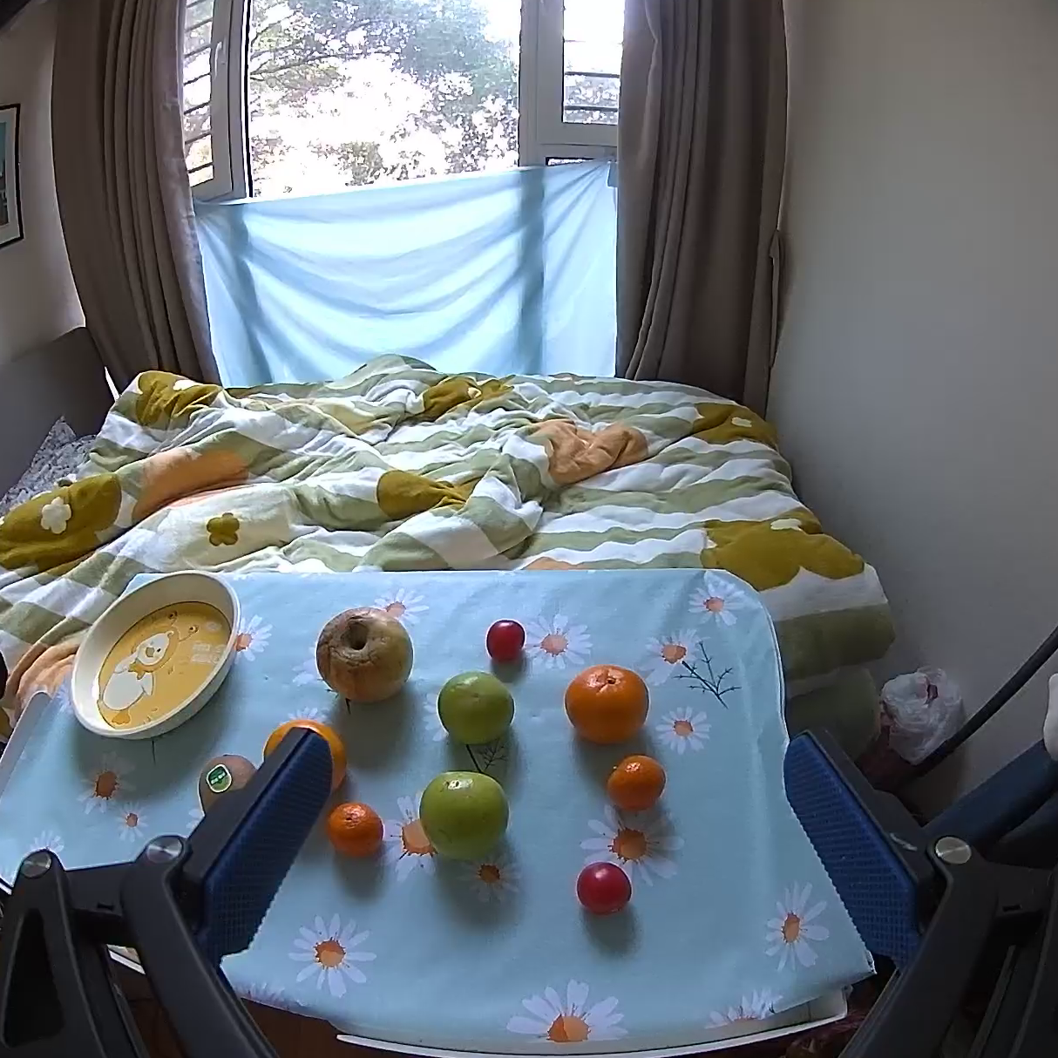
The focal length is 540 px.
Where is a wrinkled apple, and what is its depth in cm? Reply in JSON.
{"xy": [365, 655], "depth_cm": 35.9}
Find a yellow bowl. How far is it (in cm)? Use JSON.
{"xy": [159, 655], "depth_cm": 40.5}
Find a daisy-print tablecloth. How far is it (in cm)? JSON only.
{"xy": [468, 956], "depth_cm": 25.4}
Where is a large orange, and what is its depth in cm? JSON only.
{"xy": [607, 703], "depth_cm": 34.9}
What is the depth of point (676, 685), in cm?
41.1
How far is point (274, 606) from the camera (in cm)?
46.8
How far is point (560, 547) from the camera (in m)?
0.816
